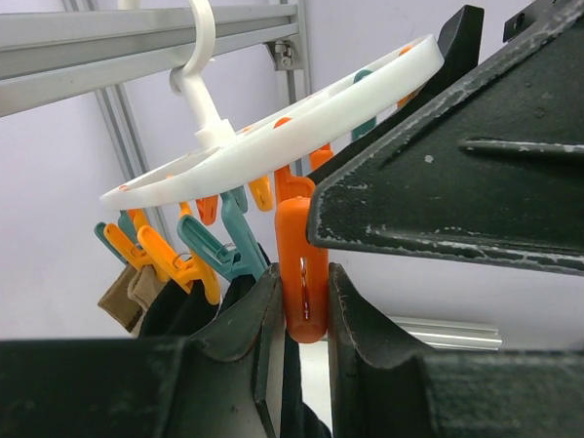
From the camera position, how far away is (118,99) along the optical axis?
59.3 cm

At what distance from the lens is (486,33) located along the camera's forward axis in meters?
0.429

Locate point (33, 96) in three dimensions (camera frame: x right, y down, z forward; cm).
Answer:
(-9.0, -4.3, 13.4)

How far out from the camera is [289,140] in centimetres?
11.6

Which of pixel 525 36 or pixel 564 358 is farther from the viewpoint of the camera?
pixel 525 36

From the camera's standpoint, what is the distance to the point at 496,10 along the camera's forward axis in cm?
41.7

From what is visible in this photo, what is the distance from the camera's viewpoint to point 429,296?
24.42 inches

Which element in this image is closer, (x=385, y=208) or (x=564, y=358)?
(x=564, y=358)

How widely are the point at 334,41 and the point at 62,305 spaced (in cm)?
50.7

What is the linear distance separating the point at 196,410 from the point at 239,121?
56.1cm

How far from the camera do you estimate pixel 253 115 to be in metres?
0.561

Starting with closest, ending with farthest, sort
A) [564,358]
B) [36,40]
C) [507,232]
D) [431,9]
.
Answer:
[564,358]
[507,232]
[36,40]
[431,9]

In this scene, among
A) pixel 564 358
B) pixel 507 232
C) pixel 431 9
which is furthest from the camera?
pixel 431 9

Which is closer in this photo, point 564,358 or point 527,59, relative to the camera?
point 564,358

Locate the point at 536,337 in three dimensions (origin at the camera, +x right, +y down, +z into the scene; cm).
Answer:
(40.0, 19.2, 60.0)

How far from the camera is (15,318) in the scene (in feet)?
1.520

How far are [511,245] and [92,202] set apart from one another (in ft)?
2.027

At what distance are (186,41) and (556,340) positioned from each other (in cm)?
68.4

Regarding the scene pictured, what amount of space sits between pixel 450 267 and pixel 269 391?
57.9 centimetres

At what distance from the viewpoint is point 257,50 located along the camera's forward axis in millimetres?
518

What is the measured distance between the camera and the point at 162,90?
0.585 meters

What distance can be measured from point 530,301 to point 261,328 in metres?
0.632

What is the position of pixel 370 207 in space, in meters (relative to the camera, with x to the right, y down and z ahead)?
(0.016, -0.002, 0.075)
